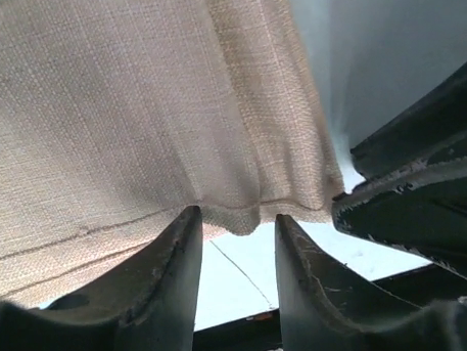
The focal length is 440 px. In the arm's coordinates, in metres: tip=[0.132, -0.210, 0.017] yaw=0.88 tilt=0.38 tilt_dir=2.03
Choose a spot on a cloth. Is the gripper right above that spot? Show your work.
Cloth: pixel (58, 84)
Spot straight below the gripper: (233, 215)
Offset right in the image ≈ -0.049 m
Offset up in the image ≈ 0.049 m
Image right, in the arm's axes = (cos(yaw), sin(yaw)) = (cos(0.88), sin(0.88)) = (0.637, 0.771)
Image up, in the arm's axes = (-sin(yaw), cos(yaw)) = (-0.771, 0.637)
Move = offset right × image right + offset up × image up = -0.049 × (0.637, 0.771) + 0.049 × (-0.771, 0.637) = (-0.069, -0.007) m
Goal = tip + move = (0.132, -0.210) + (-0.069, -0.007) = (0.063, -0.217) m
Length of the move = √((-0.069)² + (-0.007)²) = 0.069 m
Lined up (within 0.02 m)? 0.069 ≥ 0.02, so no
